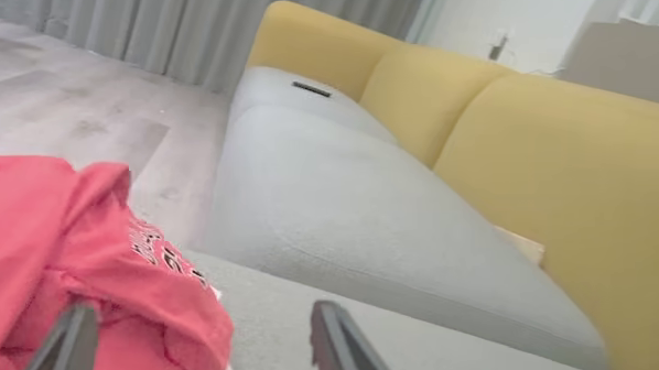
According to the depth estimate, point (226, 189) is 1117 millimeters from the camera.
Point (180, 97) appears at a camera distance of 3195 millimeters.
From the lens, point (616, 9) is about 2008 millimeters away.
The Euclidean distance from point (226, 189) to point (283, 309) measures 712 millimeters.
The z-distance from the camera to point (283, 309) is 434 millimeters.
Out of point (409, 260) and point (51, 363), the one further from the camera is point (409, 260).
